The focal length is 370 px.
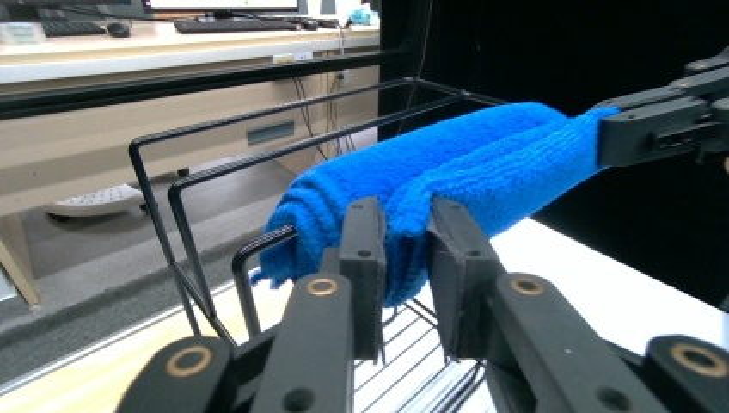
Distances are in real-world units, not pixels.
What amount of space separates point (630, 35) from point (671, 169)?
0.368m

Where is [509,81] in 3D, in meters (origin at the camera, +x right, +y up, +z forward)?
(0.509, 0.431, 1.288)

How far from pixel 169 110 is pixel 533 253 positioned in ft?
3.798

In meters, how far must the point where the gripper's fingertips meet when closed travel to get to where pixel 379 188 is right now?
0.013

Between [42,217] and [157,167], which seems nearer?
[157,167]

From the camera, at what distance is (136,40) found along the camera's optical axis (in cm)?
112.5

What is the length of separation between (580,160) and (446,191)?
3.44 inches

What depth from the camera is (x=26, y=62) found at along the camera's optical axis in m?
0.908

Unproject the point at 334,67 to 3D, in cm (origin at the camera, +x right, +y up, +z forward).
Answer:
(-8.8, 42.3, 114.2)

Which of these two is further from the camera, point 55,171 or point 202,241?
point 202,241

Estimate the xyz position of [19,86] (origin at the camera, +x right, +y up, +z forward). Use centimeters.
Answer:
(-84.5, 29.2, 91.0)

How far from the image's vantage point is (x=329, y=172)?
0.109 m

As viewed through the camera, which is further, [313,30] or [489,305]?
[313,30]

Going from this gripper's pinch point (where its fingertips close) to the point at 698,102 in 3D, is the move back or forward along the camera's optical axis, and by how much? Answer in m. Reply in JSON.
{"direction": "forward", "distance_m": 0.042}

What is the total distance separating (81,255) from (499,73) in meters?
1.657

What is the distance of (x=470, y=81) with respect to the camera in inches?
55.33

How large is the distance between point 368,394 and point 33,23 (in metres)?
1.282

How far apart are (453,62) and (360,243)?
1471 mm

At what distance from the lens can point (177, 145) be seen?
1.261 m

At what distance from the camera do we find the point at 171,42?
113.0 centimetres

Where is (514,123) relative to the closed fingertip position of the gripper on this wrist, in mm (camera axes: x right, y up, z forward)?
(54, 42, 46)

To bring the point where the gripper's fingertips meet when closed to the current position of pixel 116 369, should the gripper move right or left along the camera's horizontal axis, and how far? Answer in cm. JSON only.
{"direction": "left", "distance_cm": 26.0}

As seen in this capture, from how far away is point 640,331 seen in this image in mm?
419

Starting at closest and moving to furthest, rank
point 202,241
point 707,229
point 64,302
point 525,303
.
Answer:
point 525,303 → point 707,229 → point 64,302 → point 202,241

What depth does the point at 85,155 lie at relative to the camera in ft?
3.625

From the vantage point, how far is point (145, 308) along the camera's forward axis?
3.874ft

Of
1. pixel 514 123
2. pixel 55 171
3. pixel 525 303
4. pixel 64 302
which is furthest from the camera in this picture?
pixel 64 302
